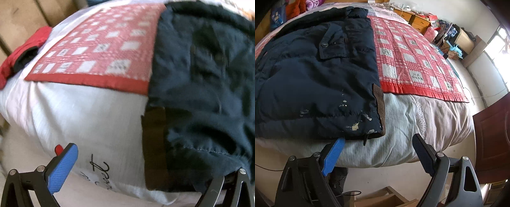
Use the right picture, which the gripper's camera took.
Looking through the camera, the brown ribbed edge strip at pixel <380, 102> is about 14.5cm away.
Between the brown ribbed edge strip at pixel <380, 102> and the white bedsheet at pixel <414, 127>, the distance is 9.4cm.
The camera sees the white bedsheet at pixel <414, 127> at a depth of 18.7cm.
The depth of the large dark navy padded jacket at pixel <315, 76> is 13.3cm.
